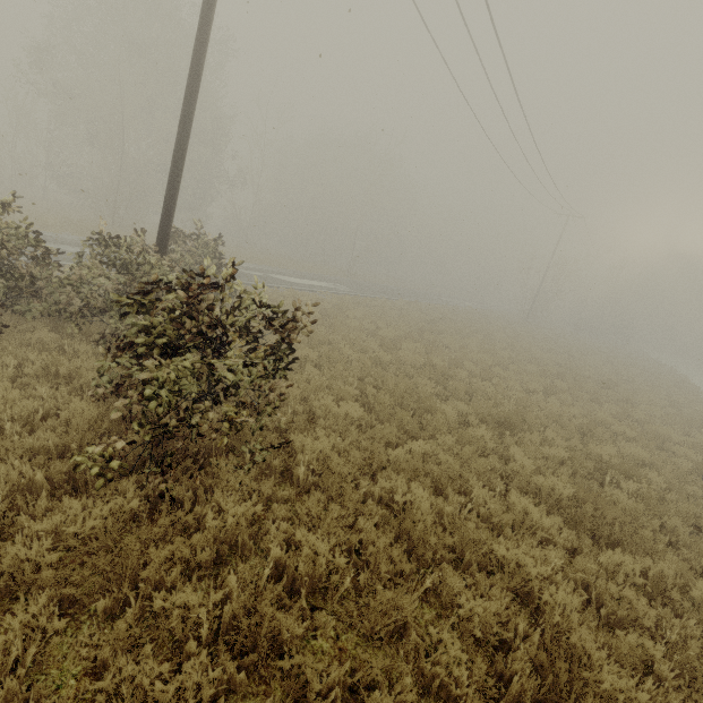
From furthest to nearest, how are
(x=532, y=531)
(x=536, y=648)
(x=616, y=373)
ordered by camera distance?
(x=616, y=373) > (x=532, y=531) > (x=536, y=648)

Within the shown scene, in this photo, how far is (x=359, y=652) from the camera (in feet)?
10.9

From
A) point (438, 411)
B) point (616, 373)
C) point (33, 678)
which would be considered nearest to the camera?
point (33, 678)

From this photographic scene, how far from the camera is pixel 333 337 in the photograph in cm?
1290

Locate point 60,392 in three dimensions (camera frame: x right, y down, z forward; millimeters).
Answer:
(-4582, 642, 5688)

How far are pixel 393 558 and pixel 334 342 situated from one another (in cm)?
907

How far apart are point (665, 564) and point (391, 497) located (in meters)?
3.95

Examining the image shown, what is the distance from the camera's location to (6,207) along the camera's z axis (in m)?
6.94

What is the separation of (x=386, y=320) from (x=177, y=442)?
15217 millimetres

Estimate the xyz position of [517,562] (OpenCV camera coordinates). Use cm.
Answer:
(226, 286, 493)

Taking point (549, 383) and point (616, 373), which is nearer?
point (549, 383)

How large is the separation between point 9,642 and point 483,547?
4.90m

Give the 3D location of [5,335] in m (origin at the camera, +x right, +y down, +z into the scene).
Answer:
(-6.36, -0.29, 6.62)

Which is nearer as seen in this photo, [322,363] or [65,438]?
[65,438]

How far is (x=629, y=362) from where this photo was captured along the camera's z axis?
29569 millimetres

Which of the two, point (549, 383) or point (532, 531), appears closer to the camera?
point (532, 531)

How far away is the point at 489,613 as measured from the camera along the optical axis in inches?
161

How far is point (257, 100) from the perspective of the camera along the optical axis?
3371cm

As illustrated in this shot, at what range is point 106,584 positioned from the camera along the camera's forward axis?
327cm

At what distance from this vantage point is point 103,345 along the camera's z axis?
7.31 m
